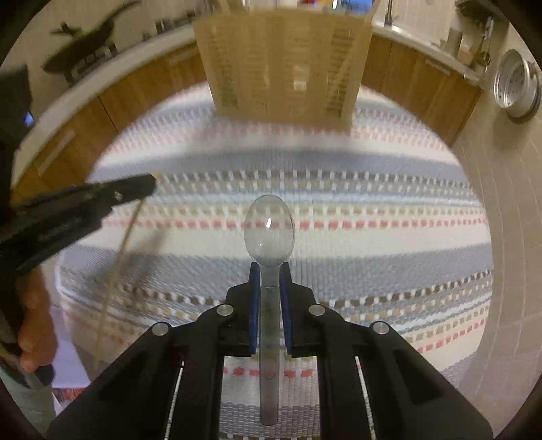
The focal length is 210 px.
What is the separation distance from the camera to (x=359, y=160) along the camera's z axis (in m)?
0.217

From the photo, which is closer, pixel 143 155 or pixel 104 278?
pixel 104 278

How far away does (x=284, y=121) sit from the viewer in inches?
9.53

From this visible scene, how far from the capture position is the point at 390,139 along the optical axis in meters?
0.234

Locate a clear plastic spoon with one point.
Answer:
(269, 226)

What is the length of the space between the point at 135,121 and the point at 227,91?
17.64 inches

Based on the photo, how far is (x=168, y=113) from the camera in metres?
0.284

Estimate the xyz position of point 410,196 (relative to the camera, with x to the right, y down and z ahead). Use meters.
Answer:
(0.156, -0.027, 0.194)

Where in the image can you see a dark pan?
[84, 40]

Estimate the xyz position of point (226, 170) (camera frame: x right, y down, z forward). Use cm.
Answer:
(-4.7, -5.4, 21.7)

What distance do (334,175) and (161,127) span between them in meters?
0.262

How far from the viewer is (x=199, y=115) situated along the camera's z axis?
0.271 m

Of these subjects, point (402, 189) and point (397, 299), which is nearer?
point (397, 299)

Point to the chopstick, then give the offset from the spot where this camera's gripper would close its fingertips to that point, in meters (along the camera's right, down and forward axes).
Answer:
(118, 257), offset (-0.163, 0.002, 0.048)

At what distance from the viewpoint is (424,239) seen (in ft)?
0.559

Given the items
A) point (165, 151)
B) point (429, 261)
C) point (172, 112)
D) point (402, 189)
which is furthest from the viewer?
point (172, 112)

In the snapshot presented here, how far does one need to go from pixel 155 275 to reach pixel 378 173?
254mm

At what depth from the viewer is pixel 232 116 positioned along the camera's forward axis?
254 millimetres

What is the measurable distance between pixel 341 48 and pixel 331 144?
0.116 meters

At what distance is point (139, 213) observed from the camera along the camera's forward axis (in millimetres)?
200

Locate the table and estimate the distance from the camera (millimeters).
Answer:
(372, 242), 173 millimeters
